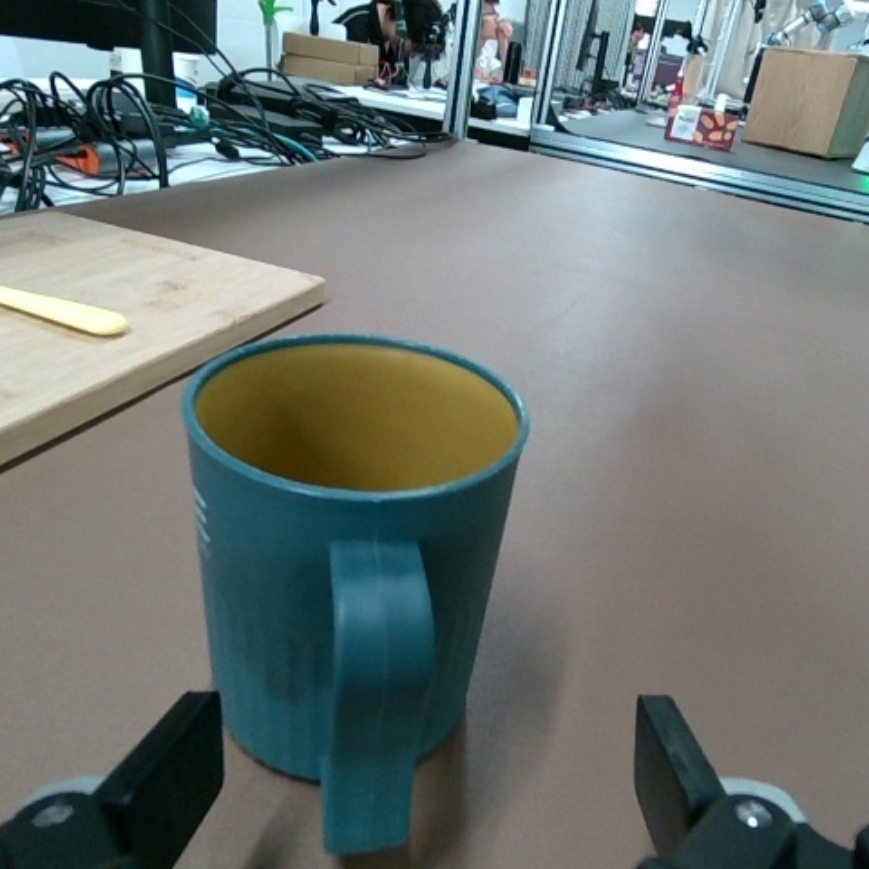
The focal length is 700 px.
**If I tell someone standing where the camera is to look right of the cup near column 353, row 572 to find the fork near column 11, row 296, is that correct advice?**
no

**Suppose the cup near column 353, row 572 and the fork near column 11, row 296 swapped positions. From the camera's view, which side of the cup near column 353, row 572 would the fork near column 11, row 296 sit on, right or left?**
right

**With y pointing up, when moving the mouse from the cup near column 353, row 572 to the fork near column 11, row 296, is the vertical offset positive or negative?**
positive

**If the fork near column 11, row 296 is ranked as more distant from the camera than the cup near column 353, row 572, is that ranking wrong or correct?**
correct

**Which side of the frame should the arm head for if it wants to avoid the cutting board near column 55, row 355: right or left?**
right

